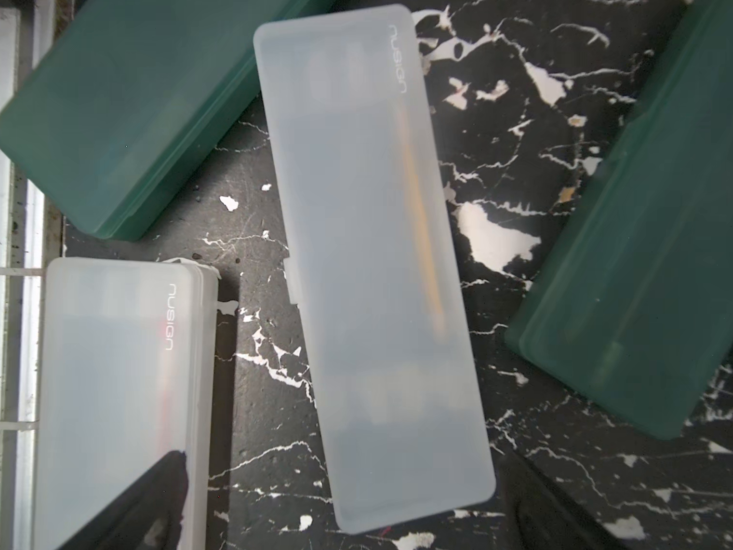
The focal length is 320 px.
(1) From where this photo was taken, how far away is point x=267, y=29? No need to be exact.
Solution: 134 millimeters
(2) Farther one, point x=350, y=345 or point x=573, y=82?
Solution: point x=573, y=82
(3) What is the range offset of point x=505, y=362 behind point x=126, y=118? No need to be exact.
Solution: 32 millimeters
